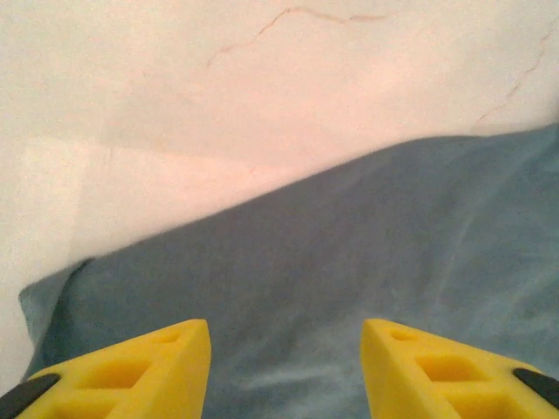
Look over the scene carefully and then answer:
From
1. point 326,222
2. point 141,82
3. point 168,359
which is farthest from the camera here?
point 326,222

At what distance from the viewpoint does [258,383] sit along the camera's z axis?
183 millimetres

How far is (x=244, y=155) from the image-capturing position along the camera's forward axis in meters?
0.193

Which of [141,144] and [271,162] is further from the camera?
[271,162]

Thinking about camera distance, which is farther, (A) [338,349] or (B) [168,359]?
(A) [338,349]

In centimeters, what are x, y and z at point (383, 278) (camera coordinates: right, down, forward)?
(6.4, 4.3, 21.1)

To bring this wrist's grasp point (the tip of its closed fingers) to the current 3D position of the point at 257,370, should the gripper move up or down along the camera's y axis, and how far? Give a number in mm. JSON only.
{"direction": "down", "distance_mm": 52}

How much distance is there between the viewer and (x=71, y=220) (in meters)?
0.164

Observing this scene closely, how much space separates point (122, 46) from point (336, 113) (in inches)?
4.93

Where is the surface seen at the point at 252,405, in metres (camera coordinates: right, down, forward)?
(-0.014, 0.104, 0.181)

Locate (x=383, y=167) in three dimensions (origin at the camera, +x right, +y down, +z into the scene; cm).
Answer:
(6.6, -2.7, 21.8)

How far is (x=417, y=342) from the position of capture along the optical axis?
7.5 centimetres

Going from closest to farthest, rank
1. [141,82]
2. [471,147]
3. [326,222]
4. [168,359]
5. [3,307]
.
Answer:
[168,359]
[3,307]
[141,82]
[326,222]
[471,147]

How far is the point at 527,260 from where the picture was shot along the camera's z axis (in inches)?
9.75

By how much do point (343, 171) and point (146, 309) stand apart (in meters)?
0.134

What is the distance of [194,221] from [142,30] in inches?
4.16

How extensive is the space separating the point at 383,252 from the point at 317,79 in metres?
0.114

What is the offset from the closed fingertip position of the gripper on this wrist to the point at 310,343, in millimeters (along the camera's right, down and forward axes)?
(16, 41, 100)

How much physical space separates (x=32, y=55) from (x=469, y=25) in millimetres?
282

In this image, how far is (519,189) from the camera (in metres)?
0.251

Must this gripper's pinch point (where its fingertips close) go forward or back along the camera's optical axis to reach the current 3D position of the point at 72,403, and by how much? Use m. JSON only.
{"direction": "back", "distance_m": 0.035}

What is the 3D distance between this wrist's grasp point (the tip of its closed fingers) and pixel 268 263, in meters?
0.098

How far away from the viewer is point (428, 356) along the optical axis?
0.232 ft

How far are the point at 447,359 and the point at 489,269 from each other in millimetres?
199

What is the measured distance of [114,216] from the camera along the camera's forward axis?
6.70 inches

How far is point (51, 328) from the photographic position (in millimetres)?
154

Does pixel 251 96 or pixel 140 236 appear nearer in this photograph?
pixel 140 236
